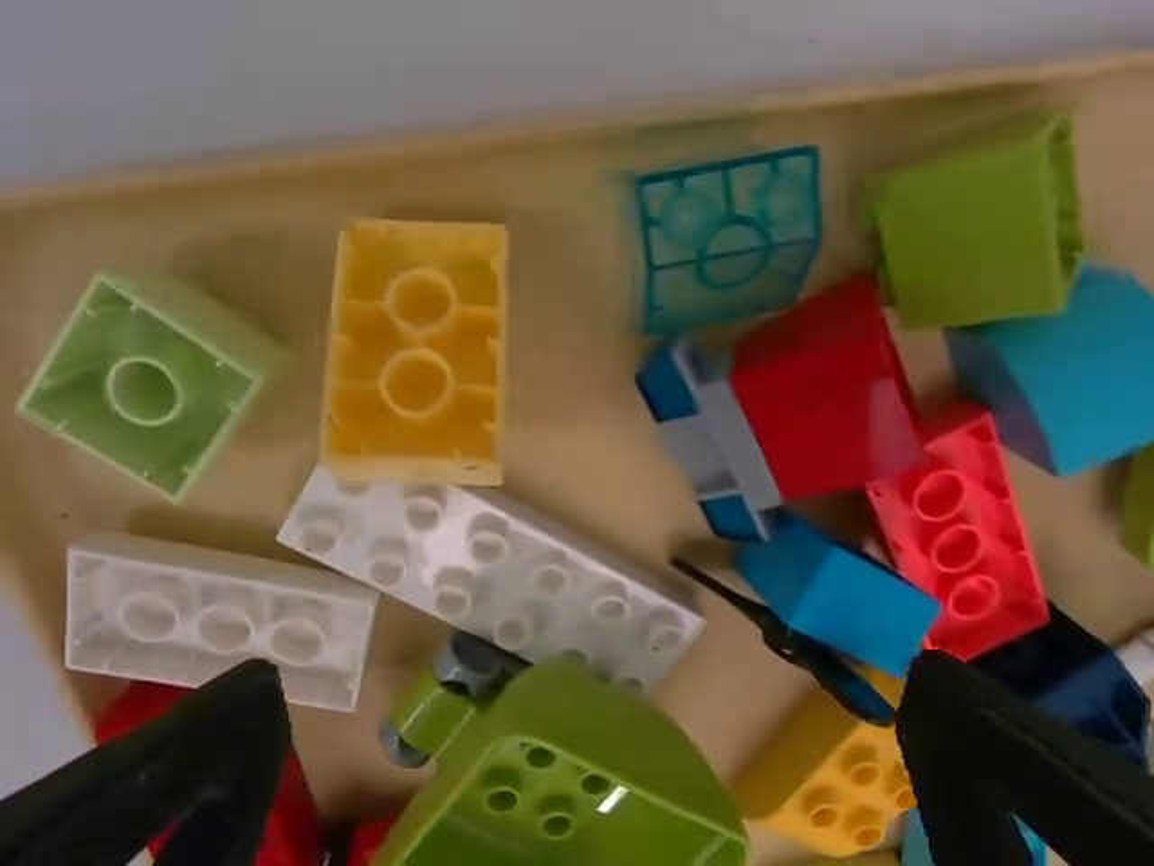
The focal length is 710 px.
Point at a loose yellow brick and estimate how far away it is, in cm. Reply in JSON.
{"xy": [415, 408], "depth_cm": 12.9}
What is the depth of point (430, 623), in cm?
17.5
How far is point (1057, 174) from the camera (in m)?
0.136
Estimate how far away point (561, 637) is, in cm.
16.9
